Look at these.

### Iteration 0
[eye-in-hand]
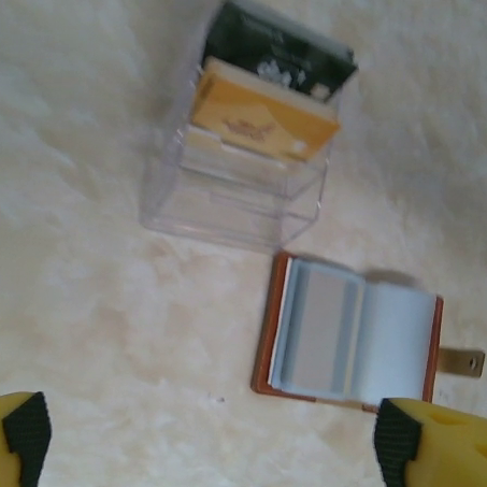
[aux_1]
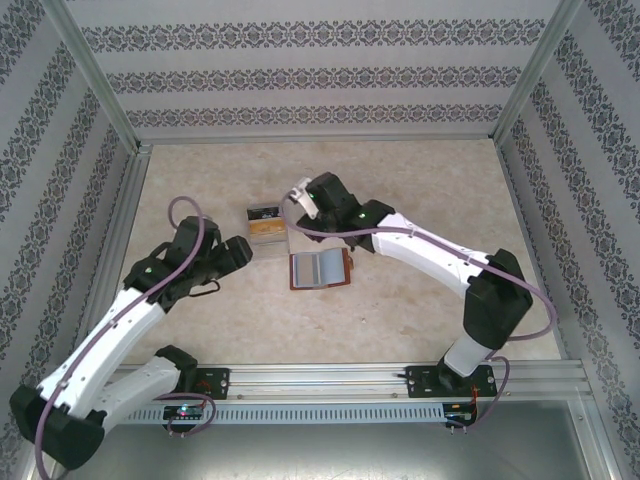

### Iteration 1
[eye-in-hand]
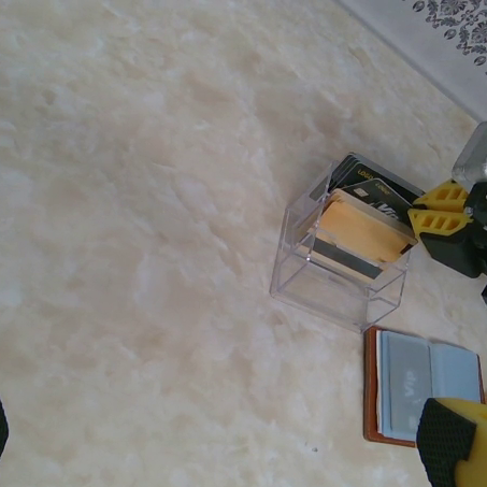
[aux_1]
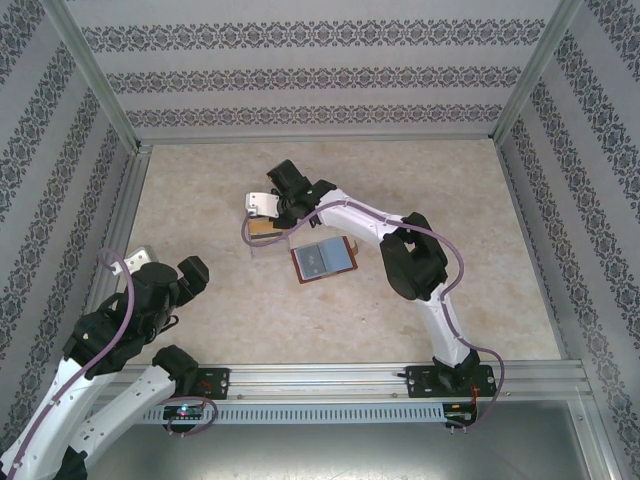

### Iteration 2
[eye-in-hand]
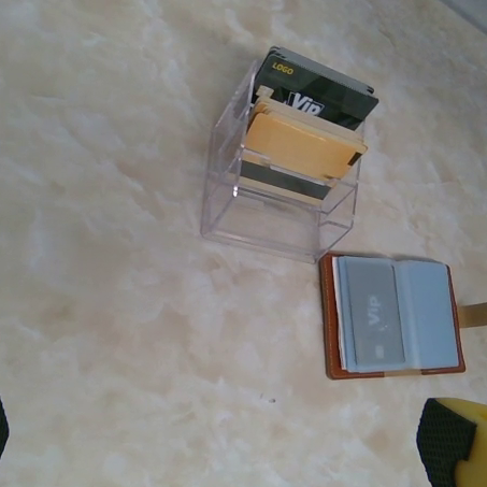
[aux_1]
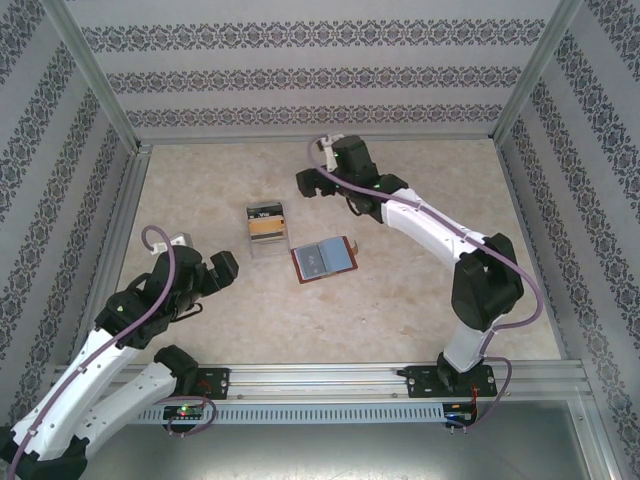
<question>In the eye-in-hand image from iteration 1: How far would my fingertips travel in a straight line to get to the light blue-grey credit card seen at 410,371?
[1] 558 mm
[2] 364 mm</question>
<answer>2</answer>
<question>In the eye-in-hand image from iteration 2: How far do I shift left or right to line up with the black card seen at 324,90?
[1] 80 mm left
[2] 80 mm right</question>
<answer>2</answer>
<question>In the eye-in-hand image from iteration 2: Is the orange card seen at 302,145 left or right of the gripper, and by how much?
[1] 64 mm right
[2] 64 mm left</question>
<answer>1</answer>
